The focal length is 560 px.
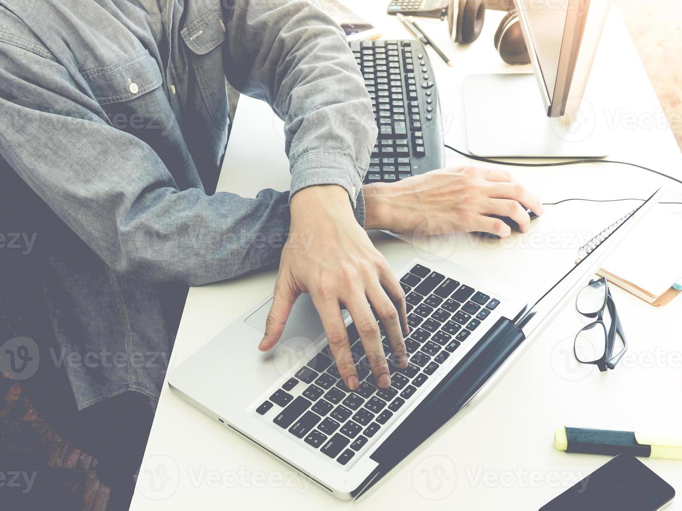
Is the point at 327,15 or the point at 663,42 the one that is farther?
the point at 663,42

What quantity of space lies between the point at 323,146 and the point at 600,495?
49 cm

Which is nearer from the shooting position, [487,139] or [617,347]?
[617,347]

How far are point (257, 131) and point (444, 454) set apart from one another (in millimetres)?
622

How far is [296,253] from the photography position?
2.13 ft

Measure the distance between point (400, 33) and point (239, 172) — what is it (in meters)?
0.53

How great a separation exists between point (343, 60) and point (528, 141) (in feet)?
1.04

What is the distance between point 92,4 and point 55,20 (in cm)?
6

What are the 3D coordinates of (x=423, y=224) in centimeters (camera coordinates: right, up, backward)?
(11, 4, -75)

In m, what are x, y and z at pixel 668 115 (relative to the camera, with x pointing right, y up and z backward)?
(0.82, 0.35, -1.42)

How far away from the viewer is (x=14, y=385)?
1.49 m

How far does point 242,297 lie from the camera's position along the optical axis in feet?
2.27

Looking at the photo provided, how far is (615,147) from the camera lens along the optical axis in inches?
35.3

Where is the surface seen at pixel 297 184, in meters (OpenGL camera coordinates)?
(-0.05, 0.09, -0.70)

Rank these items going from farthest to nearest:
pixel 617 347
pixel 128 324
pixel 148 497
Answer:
1. pixel 128 324
2. pixel 617 347
3. pixel 148 497

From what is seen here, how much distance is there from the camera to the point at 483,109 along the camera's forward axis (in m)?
0.96

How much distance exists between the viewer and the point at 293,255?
65 cm

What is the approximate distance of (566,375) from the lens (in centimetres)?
62

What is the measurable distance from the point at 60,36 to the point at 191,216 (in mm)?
268

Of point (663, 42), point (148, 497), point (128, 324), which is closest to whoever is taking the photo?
point (148, 497)

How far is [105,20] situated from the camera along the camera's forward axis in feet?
2.34

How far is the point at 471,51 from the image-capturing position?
112cm

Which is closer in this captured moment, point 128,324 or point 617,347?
point 617,347
